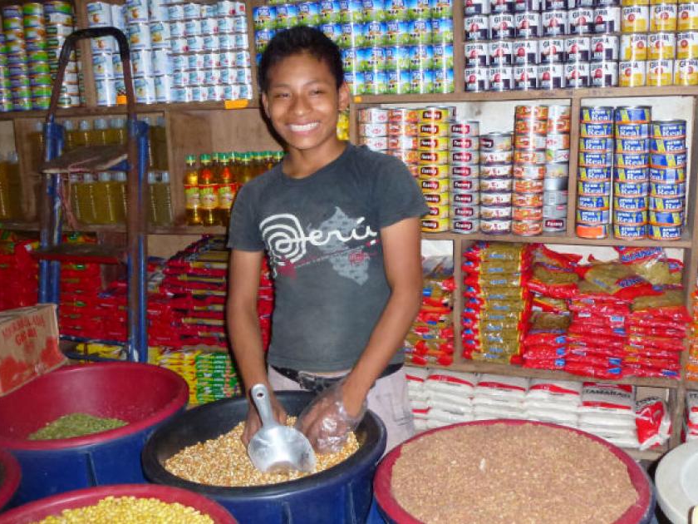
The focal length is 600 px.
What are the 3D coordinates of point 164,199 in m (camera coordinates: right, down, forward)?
(-0.82, -0.28, 2.78)

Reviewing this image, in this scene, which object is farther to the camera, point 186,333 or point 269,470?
point 186,333

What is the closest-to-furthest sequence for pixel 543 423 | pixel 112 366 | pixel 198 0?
1. pixel 543 423
2. pixel 112 366
3. pixel 198 0

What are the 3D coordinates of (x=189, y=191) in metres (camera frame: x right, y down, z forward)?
(-0.69, -0.30, 2.66)

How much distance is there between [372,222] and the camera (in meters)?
1.43

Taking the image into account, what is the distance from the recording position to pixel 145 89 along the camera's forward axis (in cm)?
267

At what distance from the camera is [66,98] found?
284cm

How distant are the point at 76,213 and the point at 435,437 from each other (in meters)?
2.31

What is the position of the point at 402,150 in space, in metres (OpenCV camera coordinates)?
(0.21, -0.43, 2.30)

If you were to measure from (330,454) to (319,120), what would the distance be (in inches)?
28.9

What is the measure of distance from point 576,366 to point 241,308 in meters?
1.37

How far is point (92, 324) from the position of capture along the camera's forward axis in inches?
114

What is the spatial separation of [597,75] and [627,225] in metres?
0.55

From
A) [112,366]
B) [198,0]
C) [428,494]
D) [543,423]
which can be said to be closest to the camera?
[428,494]

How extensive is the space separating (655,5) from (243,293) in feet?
5.40

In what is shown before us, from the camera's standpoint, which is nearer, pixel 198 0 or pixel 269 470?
pixel 269 470

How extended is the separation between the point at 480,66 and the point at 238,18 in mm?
1033

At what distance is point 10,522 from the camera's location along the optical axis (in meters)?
1.00

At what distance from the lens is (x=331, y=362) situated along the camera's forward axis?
1.48 metres

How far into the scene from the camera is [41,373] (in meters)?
1.74

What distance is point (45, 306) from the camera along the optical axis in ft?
6.05

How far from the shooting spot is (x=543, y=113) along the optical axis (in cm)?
213

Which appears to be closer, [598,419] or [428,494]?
[428,494]
